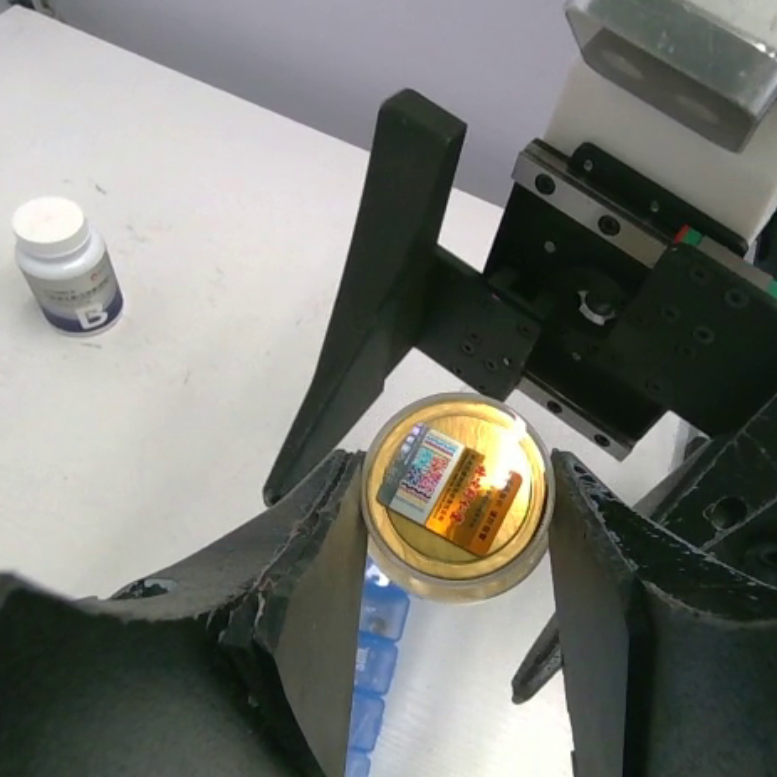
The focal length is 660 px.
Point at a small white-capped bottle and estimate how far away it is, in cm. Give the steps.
Pixel: (62, 257)
Opposite edges: (33, 200), (100, 329)
Apparent size = √((100 - 33)² + (329 - 200)²) = 145 px
Actual size ≈ 9.1 cm
Distance from the camera = focal length × actual size / apparent size = 660 × 9.1 / 145 = 41.4 cm
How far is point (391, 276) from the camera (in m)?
0.180
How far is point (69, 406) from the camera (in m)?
0.422
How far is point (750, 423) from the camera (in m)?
0.154
